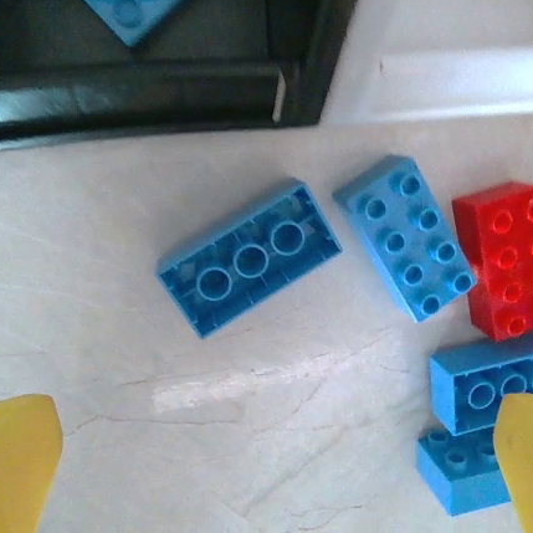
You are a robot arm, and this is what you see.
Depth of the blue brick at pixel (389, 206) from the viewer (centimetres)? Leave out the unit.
18.8
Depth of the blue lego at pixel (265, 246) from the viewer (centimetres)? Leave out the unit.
18.5
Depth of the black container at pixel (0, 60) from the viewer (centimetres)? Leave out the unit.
16.8
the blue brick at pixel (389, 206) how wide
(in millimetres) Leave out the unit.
32
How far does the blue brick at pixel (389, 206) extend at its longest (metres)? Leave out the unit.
0.064
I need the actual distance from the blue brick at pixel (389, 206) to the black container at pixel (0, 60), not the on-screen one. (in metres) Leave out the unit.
0.150
